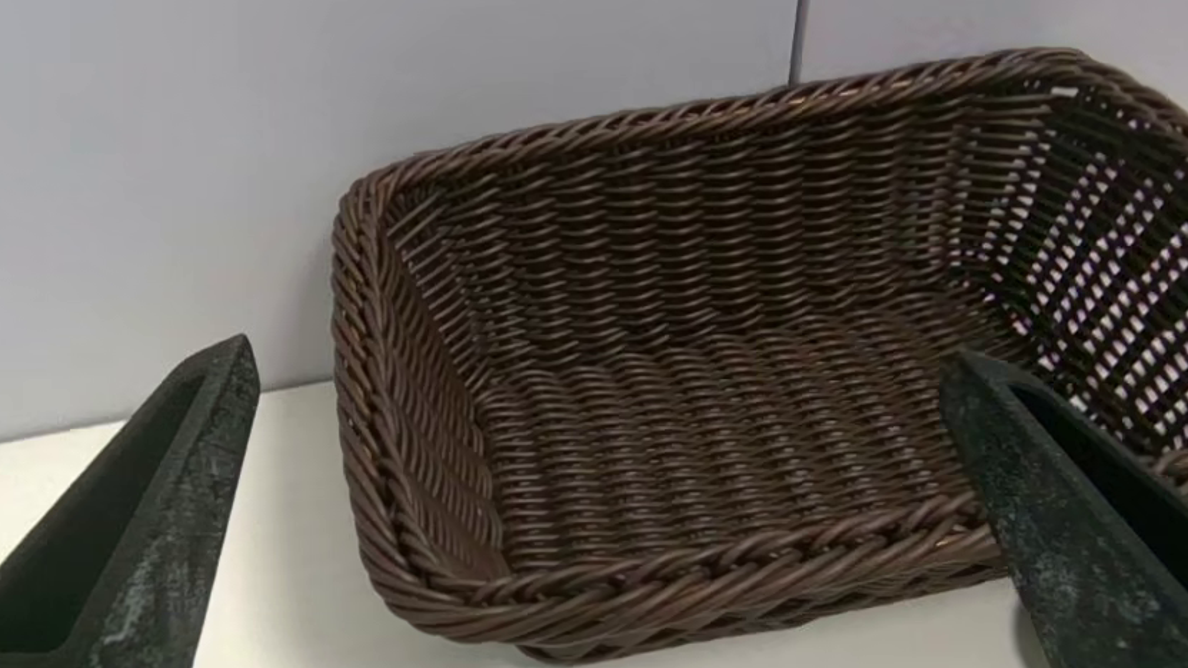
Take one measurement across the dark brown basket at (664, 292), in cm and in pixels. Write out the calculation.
True size: about 19.0 cm
Opposite edges: (837, 81), (925, 593)
Apparent size = sqrt((925 - 837)^2 + (593 - 81)^2) = 520 px
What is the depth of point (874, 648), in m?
0.311
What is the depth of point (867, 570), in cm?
22.1
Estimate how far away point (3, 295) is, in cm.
36.7
